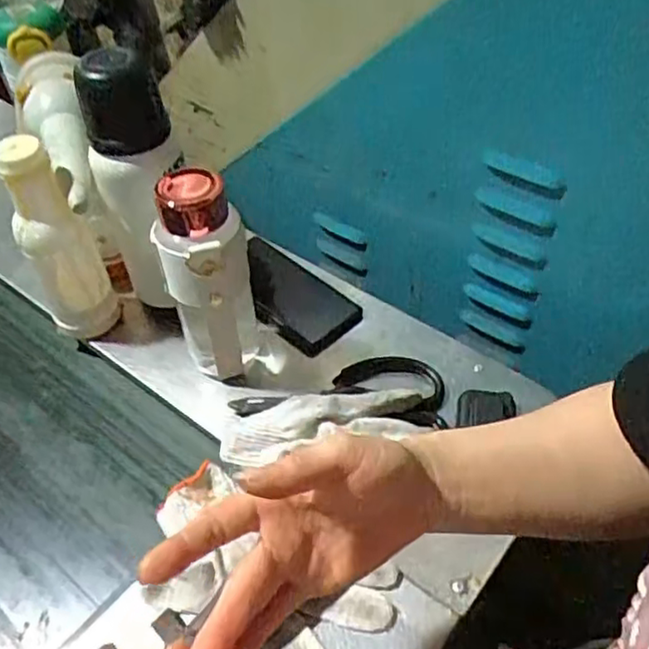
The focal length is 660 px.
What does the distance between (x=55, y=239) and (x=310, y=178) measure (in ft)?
0.90

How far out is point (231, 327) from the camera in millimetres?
582

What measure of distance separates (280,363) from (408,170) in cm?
22.1

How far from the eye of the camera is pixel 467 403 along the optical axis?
58.4 cm

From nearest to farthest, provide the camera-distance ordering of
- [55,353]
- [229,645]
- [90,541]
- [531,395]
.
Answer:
[229,645], [90,541], [531,395], [55,353]

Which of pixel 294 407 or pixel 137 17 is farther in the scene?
pixel 137 17

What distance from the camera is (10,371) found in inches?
26.53

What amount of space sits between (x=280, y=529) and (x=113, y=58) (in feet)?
1.25

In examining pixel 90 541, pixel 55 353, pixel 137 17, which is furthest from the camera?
pixel 137 17

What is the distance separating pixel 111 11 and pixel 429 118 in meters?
0.73

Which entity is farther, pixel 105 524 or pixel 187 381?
pixel 187 381

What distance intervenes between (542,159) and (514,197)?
51 millimetres

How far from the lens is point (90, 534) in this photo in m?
0.55

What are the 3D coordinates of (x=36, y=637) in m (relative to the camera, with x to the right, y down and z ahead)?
(-0.215, 0.234, 0.496)

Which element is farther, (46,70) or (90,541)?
(46,70)

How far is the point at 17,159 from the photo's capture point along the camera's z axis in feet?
1.75

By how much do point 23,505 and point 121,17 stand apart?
0.79 m

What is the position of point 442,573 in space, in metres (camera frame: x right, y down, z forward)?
(0.087, 0.184, 0.490)

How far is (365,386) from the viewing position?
0.60 m

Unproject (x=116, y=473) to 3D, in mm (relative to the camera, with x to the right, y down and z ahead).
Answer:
(-185, 132, 590)

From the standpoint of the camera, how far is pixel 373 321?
660 mm

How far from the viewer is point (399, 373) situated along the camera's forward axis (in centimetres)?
61.1

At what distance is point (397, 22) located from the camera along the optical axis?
569 millimetres
